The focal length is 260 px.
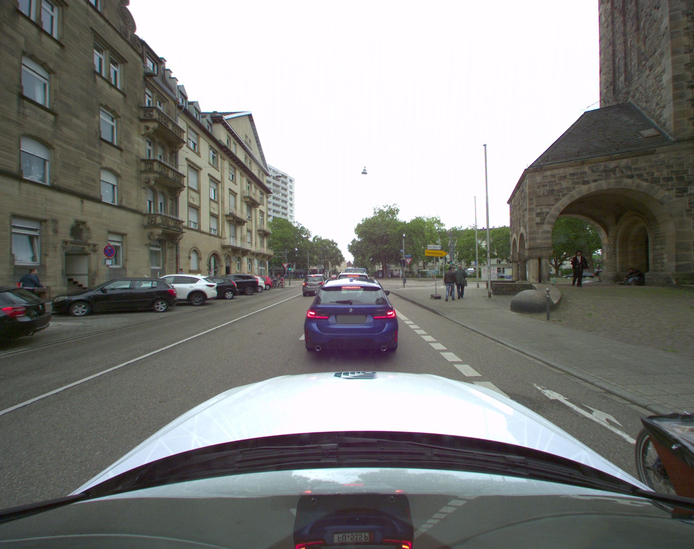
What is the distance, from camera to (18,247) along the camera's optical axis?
38.3ft

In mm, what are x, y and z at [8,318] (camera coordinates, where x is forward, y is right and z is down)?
(5734, -7577, 992)

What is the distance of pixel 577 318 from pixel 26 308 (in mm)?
14171

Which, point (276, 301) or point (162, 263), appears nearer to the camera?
point (276, 301)

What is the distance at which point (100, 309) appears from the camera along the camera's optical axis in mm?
10278

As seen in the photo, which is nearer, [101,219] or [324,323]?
[324,323]

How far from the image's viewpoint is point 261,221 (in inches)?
1667

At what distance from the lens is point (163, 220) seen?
18.5 meters

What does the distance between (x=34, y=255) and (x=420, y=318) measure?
17.6m

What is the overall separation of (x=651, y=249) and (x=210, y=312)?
71.2 feet

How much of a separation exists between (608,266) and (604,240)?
1851mm

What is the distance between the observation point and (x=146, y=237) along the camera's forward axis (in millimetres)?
17825

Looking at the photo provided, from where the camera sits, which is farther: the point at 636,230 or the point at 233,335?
the point at 636,230

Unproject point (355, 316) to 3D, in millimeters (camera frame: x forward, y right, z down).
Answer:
(4493, 70, 742)

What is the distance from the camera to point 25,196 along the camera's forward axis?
1139 cm

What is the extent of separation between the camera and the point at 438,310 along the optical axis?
1028 cm

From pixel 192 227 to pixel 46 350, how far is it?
20.5 metres

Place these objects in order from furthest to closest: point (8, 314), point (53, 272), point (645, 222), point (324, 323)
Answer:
point (645, 222) > point (53, 272) > point (8, 314) > point (324, 323)

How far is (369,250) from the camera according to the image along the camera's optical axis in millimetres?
68975

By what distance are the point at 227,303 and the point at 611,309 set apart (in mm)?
17589

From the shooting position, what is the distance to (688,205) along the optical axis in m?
11.4

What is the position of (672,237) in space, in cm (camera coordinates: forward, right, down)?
(1166, 1442, -157)

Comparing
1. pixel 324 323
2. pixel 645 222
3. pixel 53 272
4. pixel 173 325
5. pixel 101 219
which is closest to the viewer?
pixel 324 323
